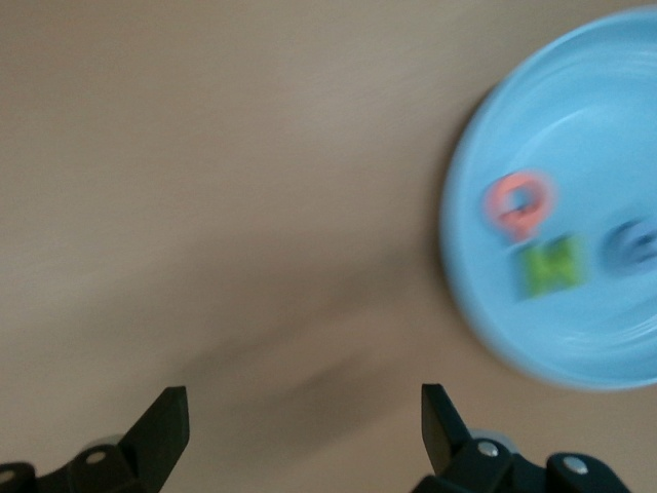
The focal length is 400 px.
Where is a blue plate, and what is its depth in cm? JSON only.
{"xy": [548, 228], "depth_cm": 22.5}
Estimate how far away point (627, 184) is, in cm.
22.3
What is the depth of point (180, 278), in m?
0.228
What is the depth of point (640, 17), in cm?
19.1
